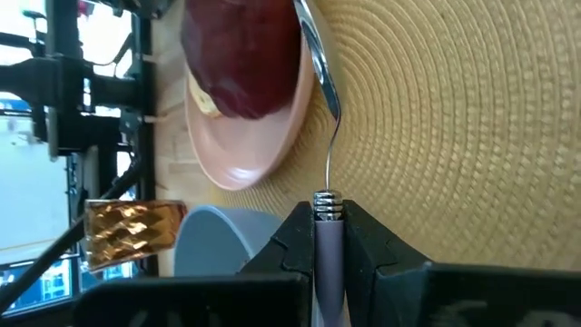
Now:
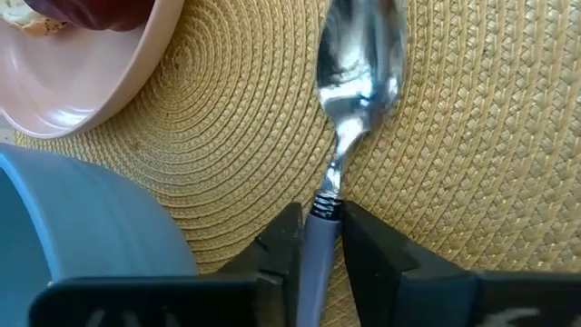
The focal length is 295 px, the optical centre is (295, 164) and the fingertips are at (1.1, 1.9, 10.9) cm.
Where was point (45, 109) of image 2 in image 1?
[229, 169]
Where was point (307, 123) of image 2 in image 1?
[417, 176]
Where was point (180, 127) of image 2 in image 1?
[317, 177]
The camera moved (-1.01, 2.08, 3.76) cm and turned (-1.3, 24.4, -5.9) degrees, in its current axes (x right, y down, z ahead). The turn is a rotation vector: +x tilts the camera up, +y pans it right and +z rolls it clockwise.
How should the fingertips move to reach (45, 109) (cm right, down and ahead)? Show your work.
Match in image 1: (229, 169)
Lens distortion: small
With the camera's turn undone = (229, 169) rotated by (1.3, -24.4, 5.9) degrees = (73, 147)
Shift in y = 147 - 109 = 38 px
Pixels from centre = 147 - 164 = -17 px
Depth = (focal length * move down - pixels from centre * move ahead) / shift = (295 * 2.08 - (-17) * 3.76) / 38 = (613.6 - (-63.92)) / 38 = 677.52 / 38 = 17.8 cm
Right of the camera ~ -15.3 cm
Down from the camera ~ -3.3 cm
Offset = (right, down, depth) - fingertips = (-15.3, -3.3, 17.8) - (1.1, 1.9, 10.9) = (-16.4, -5.2, 6.9) cm
Would the fingertips close on that exact spot? no
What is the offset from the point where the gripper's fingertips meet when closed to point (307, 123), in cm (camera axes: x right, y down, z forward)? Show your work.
Match in image 1: (417, 176)
Lens distortion: small
With the camera's turn undone = (417, 176) rotated by (1.3, -24.4, 5.9) degrees = (284, 174)
Shift in y = 174 - 123 = 51 px
Pixels from centre = 174 - 164 = 10 px
Depth = (focal length * move down - pixels from centre * move ahead) / shift = (295 * 2.08 - 10 * 3.76) / 51 = (613.6 - 37.6) / 51 = 576 / 51 = 11.3 cm
Right of the camera = (x - centre x) * depth / focal length = (307 - 295) * 11.3 / 295 = 0.5 cm
Down from the camera = (y - centre y) * depth / focal length = (123 - 164) * 11.3 / 295 = -1.6 cm
Offset = (right, down, depth) - fingertips = (0.5, -1.6, 11.3) - (1.1, 1.9, 10.9) = (-0.6, -3.5, 0.4) cm
Would the fingertips close on that exact spot? no
